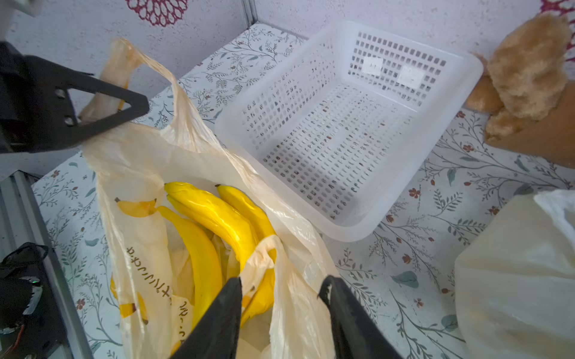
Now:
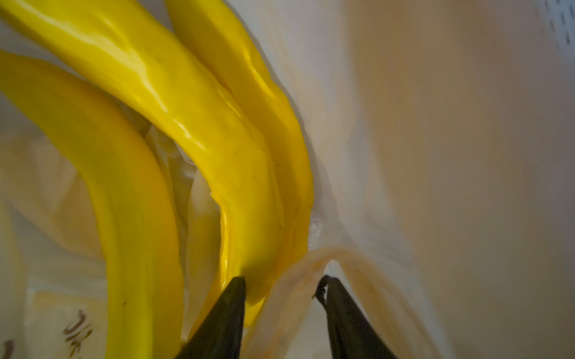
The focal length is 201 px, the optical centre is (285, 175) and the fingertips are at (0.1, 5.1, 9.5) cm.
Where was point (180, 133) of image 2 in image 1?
[227, 232]
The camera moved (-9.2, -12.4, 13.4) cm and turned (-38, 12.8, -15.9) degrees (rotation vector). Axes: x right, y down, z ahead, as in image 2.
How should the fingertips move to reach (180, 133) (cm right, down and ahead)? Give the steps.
Match in image 1: (227, 232)
Lens distortion: small, but non-square pixels can throw off triangulation
Depth by eye ≈ 9.1 cm
Right of the camera = (x − centre x) × depth ÷ focal length = (180 − 285) × 9.1 ÷ 201 = -4.8 cm
Down from the camera = (y − centre y) × depth ÷ focal length = (133 − 175) × 9.1 ÷ 201 = -1.9 cm
From the fingertips = (right, down, depth) − fingertips = (-4.8, -1.9, 9.1) − (0.1, 5.1, 9.5) = (-4.9, -7.0, -0.4) cm
Between the fingers? no
